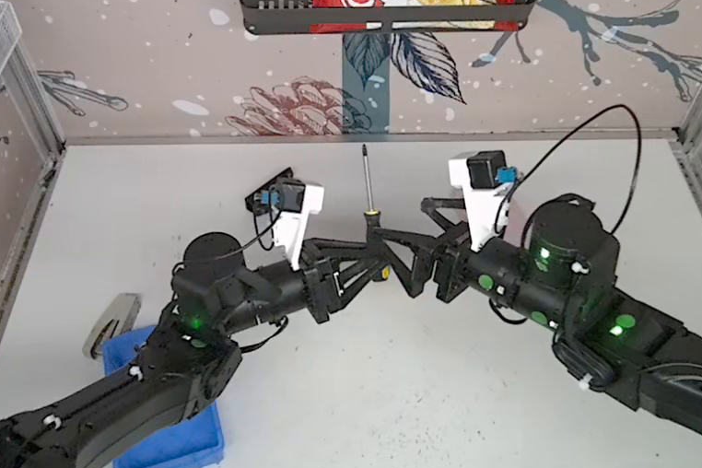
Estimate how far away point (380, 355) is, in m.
0.96
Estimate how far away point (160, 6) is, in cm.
107.3
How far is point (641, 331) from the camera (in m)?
0.57
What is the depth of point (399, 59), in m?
1.17
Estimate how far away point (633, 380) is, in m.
0.55
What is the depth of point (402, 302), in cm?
66.6
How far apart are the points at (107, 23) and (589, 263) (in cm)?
86.2
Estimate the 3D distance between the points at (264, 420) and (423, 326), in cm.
26.4
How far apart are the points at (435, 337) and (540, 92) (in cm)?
50.9
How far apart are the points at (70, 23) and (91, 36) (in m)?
0.04
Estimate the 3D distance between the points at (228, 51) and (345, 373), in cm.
56.3
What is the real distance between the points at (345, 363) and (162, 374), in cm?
40.9
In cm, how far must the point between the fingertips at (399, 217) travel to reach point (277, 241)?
13.4
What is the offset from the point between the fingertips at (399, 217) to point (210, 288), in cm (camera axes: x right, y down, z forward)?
-18.3, 6.1, -11.5
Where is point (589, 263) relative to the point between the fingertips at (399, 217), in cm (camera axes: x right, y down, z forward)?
13.7, 3.1, -18.6
